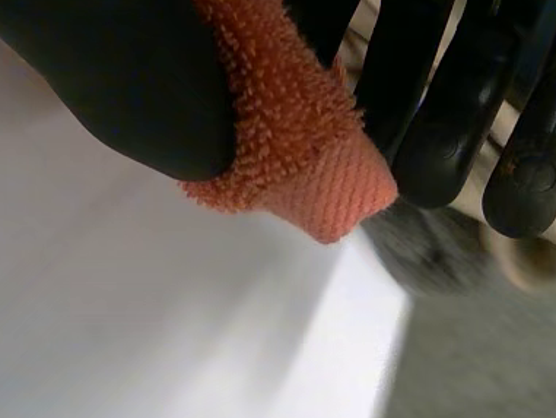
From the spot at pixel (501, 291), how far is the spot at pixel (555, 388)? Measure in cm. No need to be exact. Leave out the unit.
21

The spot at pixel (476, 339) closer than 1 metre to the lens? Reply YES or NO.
YES.

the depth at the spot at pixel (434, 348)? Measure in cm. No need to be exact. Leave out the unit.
91

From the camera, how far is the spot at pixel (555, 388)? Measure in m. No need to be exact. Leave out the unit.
0.86

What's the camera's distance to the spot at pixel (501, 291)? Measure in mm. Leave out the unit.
798

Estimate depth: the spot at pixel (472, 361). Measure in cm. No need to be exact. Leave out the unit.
90

